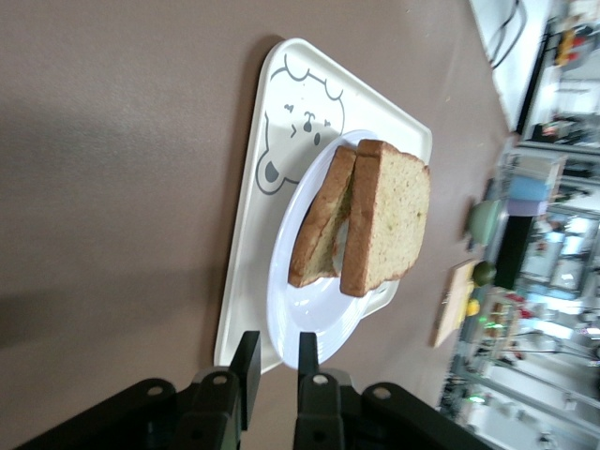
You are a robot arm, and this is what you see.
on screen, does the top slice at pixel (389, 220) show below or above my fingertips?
above
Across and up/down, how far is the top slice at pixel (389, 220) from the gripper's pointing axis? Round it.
right by 8 centimetres, up by 6 centimetres
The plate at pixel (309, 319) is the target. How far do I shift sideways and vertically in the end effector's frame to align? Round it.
right by 2 centimetres, down by 4 centimetres
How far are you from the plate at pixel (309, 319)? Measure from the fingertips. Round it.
18 centimetres
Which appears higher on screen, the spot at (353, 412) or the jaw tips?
the jaw tips
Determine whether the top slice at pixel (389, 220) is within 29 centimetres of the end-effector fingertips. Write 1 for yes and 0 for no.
1
